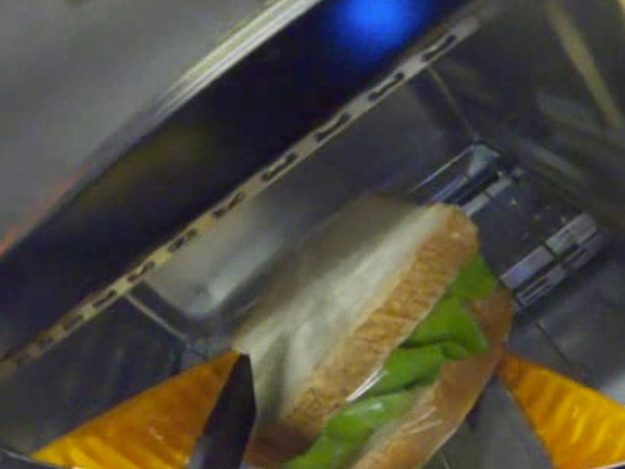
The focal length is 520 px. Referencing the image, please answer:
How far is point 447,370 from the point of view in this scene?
12.8 cm

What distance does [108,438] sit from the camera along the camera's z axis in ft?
0.339

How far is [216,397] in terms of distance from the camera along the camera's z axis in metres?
0.132

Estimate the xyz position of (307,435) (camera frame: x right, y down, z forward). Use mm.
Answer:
(-2, 65, 134)

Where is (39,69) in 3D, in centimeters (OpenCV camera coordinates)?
(-29.5, -18.5, 45.7)

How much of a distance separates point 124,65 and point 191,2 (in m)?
0.101

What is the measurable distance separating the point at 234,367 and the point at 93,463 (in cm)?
6.4

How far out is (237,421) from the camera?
0.127 meters

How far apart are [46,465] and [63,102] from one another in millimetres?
494

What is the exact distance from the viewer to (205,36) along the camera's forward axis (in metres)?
0.461

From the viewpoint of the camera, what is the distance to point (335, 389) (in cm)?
12.9

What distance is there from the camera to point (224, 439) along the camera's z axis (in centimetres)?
11.6

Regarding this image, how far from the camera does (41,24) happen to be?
438mm

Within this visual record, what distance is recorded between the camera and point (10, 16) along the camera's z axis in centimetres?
42.8

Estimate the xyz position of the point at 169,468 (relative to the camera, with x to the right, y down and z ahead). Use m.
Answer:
(-0.031, 0.058, 0.096)
